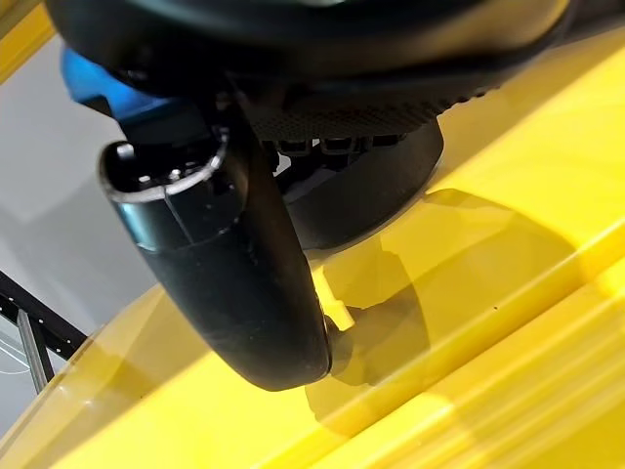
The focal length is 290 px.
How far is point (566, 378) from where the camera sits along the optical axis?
0.07 metres

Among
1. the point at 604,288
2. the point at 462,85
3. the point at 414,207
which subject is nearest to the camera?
the point at 462,85

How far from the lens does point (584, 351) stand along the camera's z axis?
0.232 ft

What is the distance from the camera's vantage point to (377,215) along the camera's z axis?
0.14m

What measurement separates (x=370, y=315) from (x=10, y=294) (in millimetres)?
764

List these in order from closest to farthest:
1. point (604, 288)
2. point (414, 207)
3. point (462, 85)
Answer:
point (462, 85) < point (604, 288) < point (414, 207)

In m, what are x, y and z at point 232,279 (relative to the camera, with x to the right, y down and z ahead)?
(-0.016, 0.007, 0.057)

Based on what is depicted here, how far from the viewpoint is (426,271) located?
101mm

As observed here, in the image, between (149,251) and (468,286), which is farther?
(468,286)

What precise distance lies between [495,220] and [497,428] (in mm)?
65

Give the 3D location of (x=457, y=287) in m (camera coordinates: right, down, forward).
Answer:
(0.044, 0.014, 0.090)

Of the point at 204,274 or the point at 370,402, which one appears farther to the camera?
the point at 370,402

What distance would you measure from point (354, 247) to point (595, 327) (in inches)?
3.56

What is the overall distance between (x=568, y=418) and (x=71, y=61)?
13.2cm

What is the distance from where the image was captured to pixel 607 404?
7.2 centimetres

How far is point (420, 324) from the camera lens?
0.09 m

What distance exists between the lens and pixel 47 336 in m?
0.60

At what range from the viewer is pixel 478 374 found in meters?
0.07

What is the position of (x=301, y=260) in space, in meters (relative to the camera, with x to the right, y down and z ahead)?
(-0.003, 0.004, 0.066)

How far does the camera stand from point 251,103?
2.17 inches

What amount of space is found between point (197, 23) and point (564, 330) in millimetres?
99

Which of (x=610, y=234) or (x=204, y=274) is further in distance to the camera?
(x=610, y=234)

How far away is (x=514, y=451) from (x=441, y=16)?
0.317 ft
